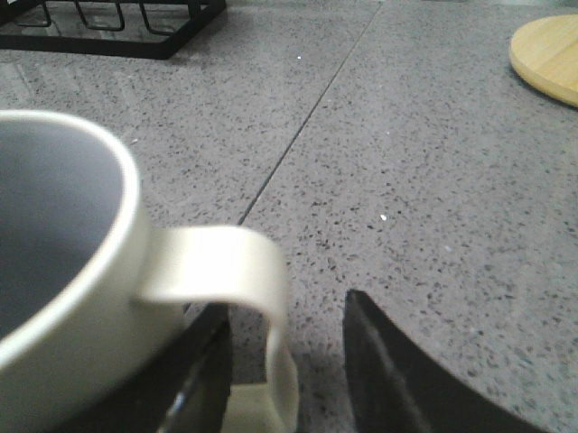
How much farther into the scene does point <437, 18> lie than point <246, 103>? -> approx. 3.3 inches
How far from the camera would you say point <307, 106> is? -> approx. 11.2 inches
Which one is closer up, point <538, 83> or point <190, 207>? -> point <190, 207>
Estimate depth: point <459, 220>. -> approx. 7.9 inches
